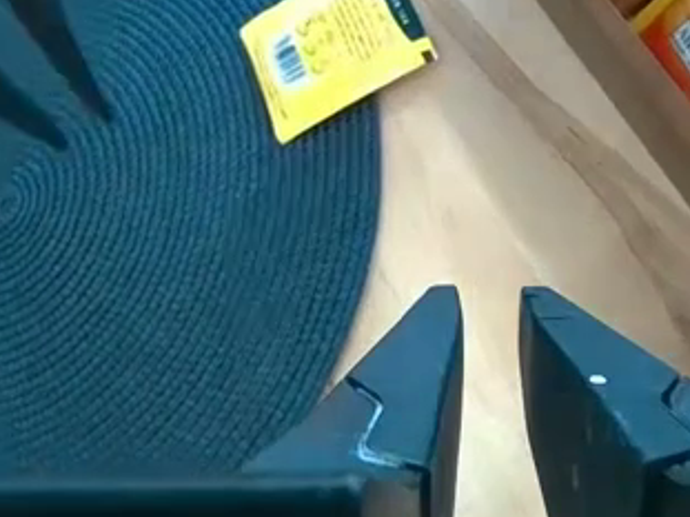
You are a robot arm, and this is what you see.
* **camera range to the surface at <451, 318>:** 9.1 centimeters
* **the yellow tea sachet @ <336, 41> observed depth:** 30.2 centimeters
* **closer one (the surface at <3, 340>, the surface at <380, 41>):** the surface at <380, 41>
* **distance from camera to the surface at <577, 209>:** 25.7 centimeters
* **additional distance the surface at <227, 96> beyond the surface at <529, 515>:** 8.5 centimeters
* **lens-to-surface at <620, 225> distance:** 25.0 centimeters
* **d(the yellow tea sachet @ <336, 41>, the surface at <577, 209>):** 12.5 centimeters
